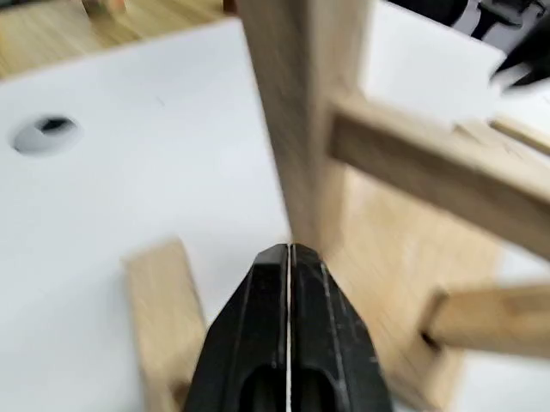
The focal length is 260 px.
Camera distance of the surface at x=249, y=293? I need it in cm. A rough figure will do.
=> 7 centimetres.
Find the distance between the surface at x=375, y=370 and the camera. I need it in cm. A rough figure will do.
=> 6 centimetres.
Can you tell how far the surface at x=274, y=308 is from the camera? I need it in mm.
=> 64 millimetres.
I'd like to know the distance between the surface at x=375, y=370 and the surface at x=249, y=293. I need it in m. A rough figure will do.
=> 0.03 metres.
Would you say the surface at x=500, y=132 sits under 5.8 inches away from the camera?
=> No.
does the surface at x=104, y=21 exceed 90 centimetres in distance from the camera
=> No.
